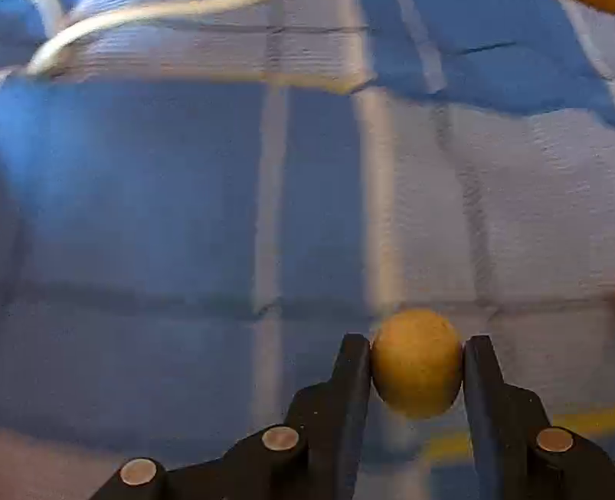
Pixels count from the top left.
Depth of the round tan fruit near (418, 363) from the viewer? approx. 10.8 centimetres
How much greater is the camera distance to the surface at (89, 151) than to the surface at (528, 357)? approx. 2.2 centimetres
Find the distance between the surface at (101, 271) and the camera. approx. 14.8 centimetres
